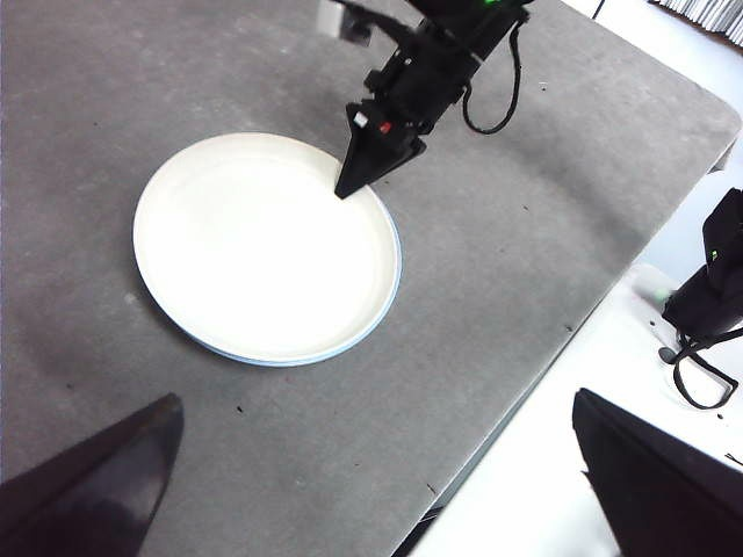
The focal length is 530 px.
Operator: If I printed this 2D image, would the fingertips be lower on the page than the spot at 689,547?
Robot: No.
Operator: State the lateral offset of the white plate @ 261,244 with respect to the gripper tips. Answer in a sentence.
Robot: To line the gripper up with the white plate @ 261,244, it needs to move 0.107 metres left.
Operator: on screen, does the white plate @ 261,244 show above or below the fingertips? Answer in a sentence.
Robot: The white plate @ 261,244 appears above the fingertips in the photo.
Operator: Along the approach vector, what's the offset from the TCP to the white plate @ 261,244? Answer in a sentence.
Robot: In the pointing direction, the distance still to close between the jaws and the white plate @ 261,244 is 0.346 metres.
